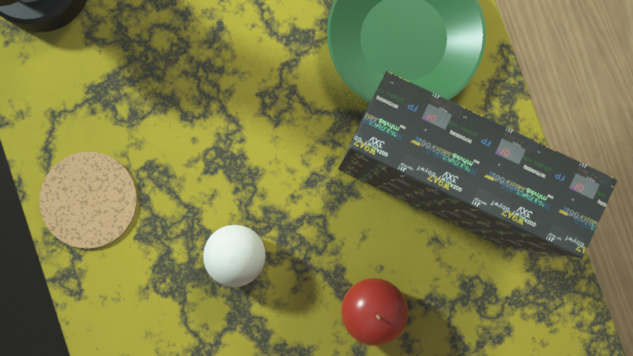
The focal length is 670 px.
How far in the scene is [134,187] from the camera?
648mm

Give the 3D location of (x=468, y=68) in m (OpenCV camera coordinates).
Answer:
(0.145, -0.105, 0.642)

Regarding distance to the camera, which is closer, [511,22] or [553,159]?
[553,159]

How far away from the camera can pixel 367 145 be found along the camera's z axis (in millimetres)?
453

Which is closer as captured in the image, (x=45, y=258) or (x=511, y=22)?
(x=45, y=258)

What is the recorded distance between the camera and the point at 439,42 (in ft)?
2.16

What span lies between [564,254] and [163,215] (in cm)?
36.7

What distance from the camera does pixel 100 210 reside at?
0.65m

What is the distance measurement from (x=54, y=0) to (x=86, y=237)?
0.22 metres

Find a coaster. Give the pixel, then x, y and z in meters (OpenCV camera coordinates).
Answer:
(87, 200), at (-0.219, 0.021, 0.647)

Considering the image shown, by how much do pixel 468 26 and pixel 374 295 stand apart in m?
0.27

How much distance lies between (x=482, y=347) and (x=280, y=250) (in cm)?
21.5

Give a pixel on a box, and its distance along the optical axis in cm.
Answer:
(475,171), 45.2 cm

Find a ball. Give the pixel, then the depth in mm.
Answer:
(234, 256), 592 mm

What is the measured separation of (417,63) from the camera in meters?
0.66

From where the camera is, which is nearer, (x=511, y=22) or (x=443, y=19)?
(x=443, y=19)

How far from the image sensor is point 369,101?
2.088 feet

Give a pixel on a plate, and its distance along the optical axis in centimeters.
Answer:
(406, 43), 65.8 centimeters

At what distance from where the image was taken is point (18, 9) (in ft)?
2.05

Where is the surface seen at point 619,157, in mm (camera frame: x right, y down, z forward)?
(687, -46, 1530)

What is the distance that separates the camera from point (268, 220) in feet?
2.14
